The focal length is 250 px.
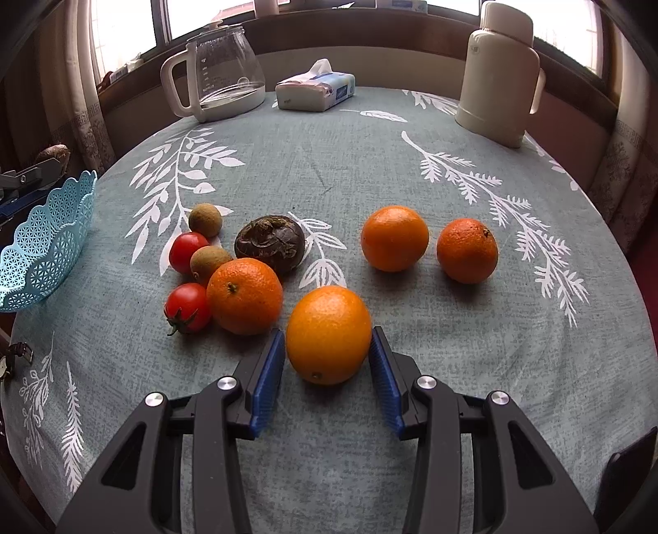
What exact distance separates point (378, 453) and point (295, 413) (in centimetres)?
4.1

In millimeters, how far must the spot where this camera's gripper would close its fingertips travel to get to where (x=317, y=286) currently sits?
33

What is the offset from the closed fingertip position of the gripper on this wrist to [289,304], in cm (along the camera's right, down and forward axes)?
(-2.2, -1.8, 1.1)

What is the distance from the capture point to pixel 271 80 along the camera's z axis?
20.94 inches

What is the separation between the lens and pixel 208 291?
4.54 inches

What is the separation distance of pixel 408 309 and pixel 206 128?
0.412 meters

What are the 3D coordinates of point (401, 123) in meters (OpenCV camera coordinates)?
(0.100, -0.199, 0.290)

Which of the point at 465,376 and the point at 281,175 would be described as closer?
the point at 465,376

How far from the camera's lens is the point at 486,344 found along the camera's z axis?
115 mm

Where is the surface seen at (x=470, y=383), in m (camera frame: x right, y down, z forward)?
(0.072, 0.056, 0.103)

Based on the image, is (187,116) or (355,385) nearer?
(355,385)

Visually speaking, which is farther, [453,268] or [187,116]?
[187,116]

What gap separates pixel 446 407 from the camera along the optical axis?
6.2cm

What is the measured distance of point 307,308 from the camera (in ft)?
0.337

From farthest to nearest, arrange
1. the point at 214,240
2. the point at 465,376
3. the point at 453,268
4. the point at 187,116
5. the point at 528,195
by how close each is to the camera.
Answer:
the point at 187,116, the point at 528,195, the point at 214,240, the point at 453,268, the point at 465,376

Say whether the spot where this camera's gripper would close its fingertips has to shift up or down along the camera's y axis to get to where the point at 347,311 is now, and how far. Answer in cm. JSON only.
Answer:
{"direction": "up", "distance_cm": 2.0}

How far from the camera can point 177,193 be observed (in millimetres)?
223

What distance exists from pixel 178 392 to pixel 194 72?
49.0 centimetres

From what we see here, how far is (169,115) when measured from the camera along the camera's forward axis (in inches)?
24.16

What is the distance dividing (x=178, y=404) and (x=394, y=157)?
26.2cm

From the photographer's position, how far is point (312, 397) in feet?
0.344

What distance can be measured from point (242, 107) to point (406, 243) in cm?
43.4

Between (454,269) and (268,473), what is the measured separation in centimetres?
14.2

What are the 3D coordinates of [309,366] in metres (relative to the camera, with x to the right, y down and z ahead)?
(-0.007, 0.037, 0.094)

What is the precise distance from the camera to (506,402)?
0.192ft

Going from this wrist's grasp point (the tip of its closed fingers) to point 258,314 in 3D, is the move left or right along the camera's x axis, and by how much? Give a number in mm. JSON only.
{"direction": "left", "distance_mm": 33}

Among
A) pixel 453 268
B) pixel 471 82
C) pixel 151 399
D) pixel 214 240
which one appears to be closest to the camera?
pixel 151 399
